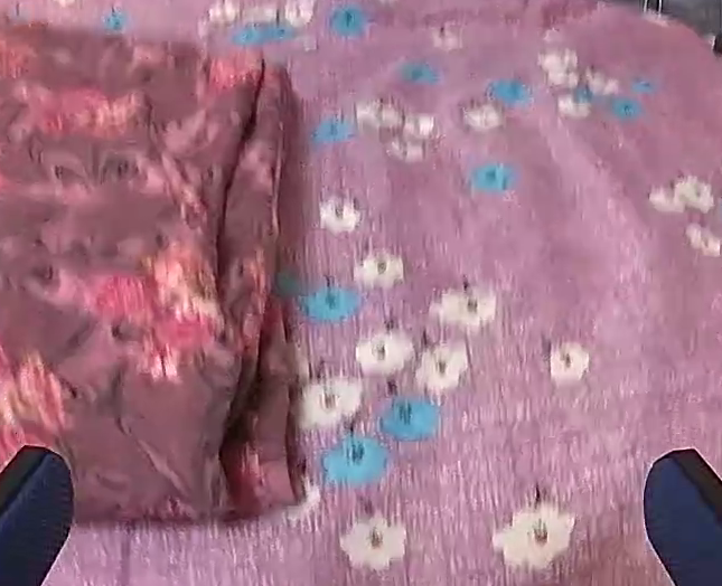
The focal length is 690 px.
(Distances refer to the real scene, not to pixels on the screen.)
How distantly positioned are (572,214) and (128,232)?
0.207 m

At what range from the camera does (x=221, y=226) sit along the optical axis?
0.864 ft

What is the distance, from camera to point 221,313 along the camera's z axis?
8.82 inches

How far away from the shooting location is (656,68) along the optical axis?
437 millimetres

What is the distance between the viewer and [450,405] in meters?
0.254

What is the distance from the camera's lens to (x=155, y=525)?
21.8cm

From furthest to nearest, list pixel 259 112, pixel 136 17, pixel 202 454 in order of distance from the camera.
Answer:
pixel 136 17 → pixel 259 112 → pixel 202 454

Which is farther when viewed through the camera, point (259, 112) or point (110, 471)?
point (259, 112)

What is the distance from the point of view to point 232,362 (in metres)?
0.213

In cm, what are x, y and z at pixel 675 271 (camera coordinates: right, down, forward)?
(14.8, -0.9, 30.3)

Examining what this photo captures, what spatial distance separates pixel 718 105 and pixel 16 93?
0.430m

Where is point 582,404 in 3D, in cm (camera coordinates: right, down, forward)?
(8.6, 4.4, 25.6)

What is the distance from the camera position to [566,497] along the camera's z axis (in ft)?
0.759

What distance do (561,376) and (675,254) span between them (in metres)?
0.100

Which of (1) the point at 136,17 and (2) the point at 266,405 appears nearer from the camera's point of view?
(2) the point at 266,405

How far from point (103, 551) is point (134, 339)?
7.4cm

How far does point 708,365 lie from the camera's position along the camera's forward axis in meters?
0.268

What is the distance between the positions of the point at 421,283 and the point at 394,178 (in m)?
0.072

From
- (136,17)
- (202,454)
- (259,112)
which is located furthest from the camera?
(136,17)

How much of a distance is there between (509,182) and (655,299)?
0.316ft

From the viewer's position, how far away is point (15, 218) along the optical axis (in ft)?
0.816

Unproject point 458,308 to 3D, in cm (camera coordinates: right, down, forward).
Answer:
(4.0, 0.6, 28.6)

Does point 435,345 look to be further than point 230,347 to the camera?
Yes
